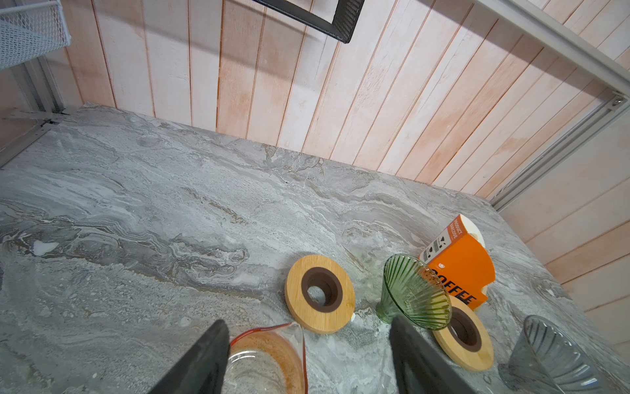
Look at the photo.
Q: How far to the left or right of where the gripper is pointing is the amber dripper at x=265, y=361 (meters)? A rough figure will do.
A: left by 0.05
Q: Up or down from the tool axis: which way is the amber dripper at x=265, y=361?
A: down
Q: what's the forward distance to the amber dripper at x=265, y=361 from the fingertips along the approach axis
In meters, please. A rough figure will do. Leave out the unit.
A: 0.09
